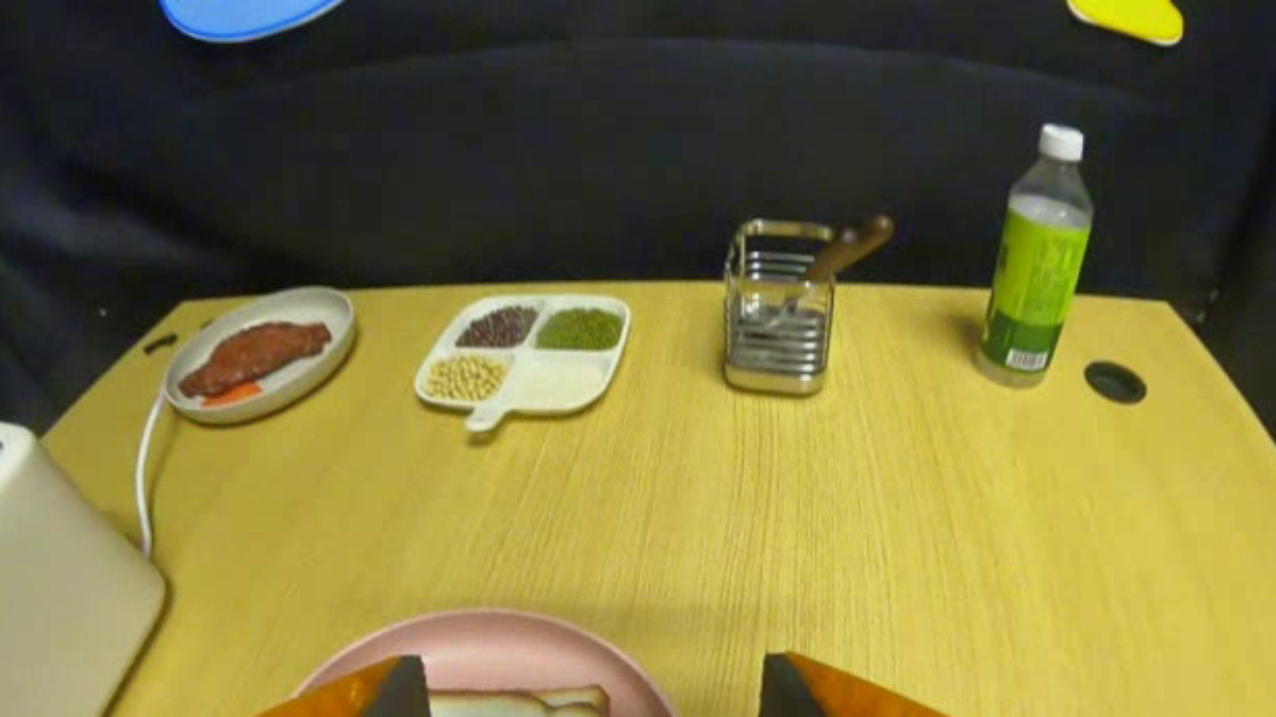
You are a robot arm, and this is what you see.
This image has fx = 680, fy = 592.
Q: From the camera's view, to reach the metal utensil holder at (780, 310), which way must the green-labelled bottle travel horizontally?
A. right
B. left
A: B
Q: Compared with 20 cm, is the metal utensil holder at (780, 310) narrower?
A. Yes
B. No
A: A
